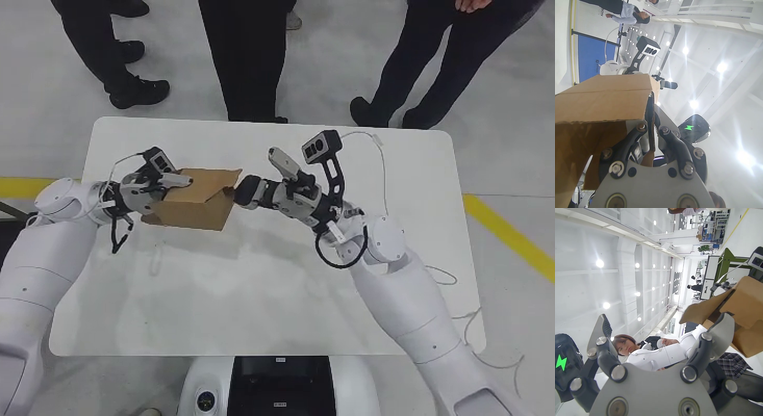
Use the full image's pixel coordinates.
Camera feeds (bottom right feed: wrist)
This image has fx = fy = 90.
From the lens, pixel [628, 261] is about 14.0 feet away.
The distance between the camera and the bright white ceiling seen at [584, 277] comes out to 10.6 feet.
The distance between the lens and pixel [706, 315] is 0.5 feet.
Relative to the camera, pixel [560, 248] sits at a depth of 7.3 feet.
